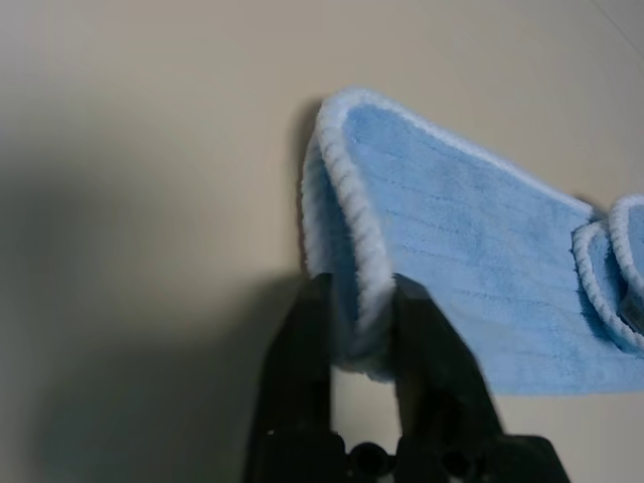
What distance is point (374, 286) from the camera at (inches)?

4.2

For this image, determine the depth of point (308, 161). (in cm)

14.6

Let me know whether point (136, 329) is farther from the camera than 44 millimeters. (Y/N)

Y

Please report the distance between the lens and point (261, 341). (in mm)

126

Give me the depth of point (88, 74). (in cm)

11.5

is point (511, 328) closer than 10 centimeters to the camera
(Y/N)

N

